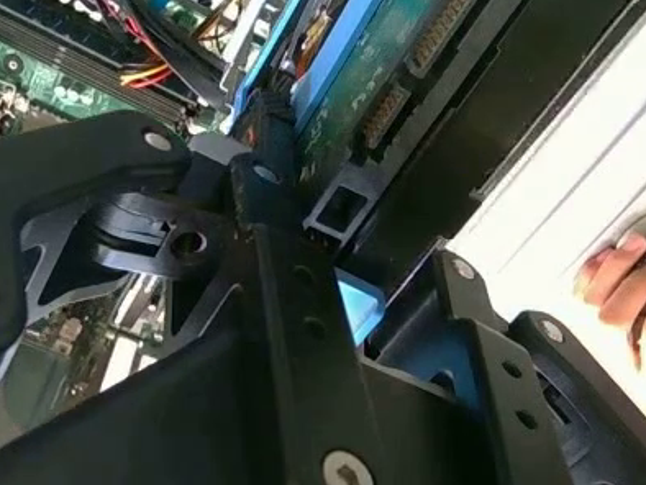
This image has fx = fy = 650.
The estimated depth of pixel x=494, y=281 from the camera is 484 mm.
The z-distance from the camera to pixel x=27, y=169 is 85 mm.
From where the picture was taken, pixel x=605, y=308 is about 437 mm away.
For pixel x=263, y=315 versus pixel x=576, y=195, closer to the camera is pixel x=263, y=315.
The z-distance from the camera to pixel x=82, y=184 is 89 mm.
